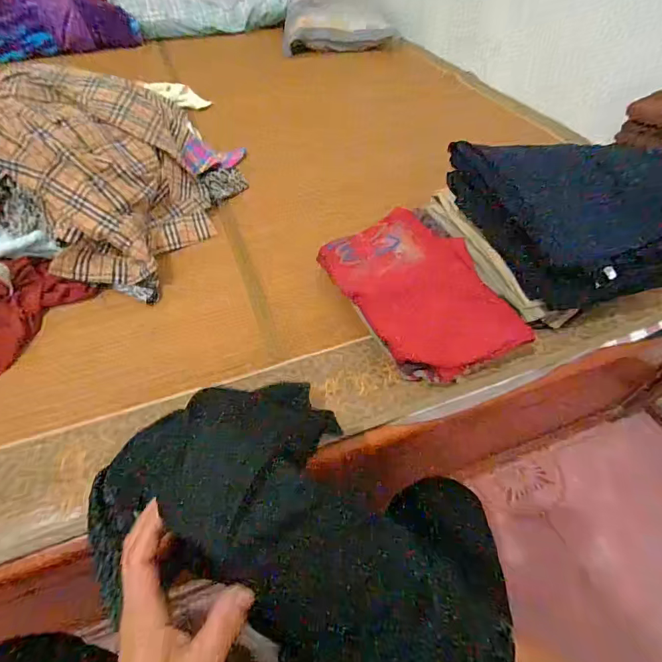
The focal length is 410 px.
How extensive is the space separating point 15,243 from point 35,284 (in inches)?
3.25

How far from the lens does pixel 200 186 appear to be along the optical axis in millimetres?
764

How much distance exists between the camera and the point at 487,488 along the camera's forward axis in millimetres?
1002

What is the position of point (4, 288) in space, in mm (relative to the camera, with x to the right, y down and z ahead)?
(-509, -68, 608)

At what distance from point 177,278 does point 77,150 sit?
252 millimetres

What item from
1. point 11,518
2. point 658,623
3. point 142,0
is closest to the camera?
point 11,518

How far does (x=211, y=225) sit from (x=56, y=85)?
0.350 metres

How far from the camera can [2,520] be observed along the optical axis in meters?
0.475

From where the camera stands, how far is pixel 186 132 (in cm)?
83.6

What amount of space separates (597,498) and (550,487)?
9.0cm

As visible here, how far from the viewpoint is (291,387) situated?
1.735 feet

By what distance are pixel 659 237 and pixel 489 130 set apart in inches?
26.03

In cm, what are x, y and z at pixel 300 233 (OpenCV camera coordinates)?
(-6.5, -20.4, 83.6)

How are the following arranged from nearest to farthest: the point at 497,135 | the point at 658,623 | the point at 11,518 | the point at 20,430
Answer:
the point at 11,518
the point at 20,430
the point at 658,623
the point at 497,135

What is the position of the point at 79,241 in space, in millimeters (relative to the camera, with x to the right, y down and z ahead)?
(-390, -139, 608)

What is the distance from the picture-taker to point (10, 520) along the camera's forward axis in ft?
1.566

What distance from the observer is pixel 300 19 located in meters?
1.381

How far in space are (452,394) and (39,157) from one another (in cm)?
72.1

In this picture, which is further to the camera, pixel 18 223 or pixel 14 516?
pixel 18 223

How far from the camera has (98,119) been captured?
66.6cm

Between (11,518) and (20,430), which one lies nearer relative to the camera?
(11,518)

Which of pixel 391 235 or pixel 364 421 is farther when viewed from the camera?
pixel 391 235

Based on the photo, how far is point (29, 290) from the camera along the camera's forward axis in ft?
2.043
